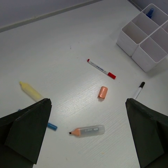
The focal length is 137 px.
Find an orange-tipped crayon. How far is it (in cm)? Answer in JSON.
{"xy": [87, 131], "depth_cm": 38.8}
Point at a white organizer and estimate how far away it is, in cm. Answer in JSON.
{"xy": [128, 42], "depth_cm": 52.2}
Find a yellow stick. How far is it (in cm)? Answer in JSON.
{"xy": [31, 91], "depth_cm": 41.4}
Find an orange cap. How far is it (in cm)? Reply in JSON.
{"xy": [102, 92], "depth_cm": 44.9}
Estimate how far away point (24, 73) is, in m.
0.449
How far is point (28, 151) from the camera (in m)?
0.100
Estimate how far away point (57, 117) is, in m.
0.403
